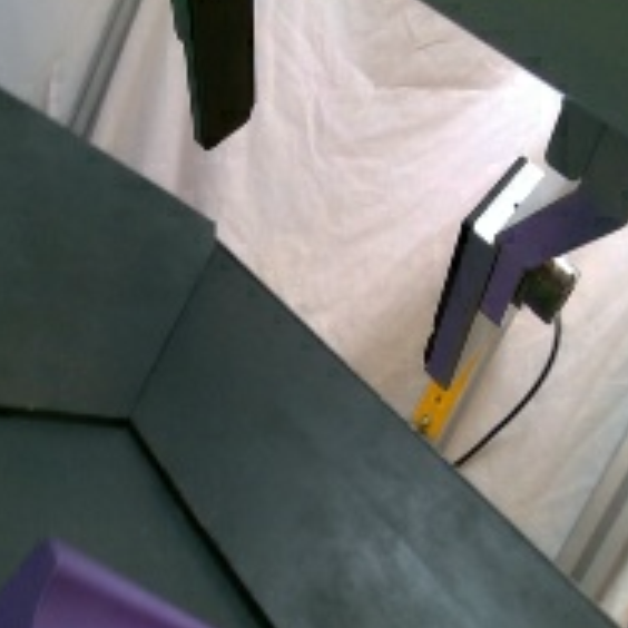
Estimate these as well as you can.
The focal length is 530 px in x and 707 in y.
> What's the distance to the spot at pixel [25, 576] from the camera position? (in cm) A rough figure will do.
~16 centimetres
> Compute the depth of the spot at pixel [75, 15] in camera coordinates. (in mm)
~979 millimetres
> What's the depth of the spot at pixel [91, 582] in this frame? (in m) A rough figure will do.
~0.17 metres
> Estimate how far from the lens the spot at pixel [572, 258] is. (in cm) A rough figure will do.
~57 centimetres
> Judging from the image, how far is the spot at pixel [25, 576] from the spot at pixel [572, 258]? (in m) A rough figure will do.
~0.56 metres
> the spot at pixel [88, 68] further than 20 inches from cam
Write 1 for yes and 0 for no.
1
